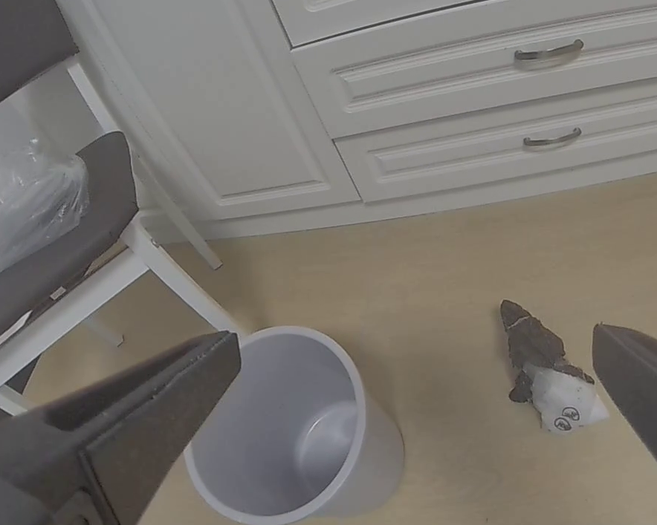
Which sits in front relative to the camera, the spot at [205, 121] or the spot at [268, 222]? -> the spot at [205, 121]
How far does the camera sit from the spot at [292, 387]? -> approximately 59 cm
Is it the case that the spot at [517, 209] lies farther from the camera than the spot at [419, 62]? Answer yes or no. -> yes
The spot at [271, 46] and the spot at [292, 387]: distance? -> approximately 53 cm
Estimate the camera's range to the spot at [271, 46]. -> approximately 56 cm
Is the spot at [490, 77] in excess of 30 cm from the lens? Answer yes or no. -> yes
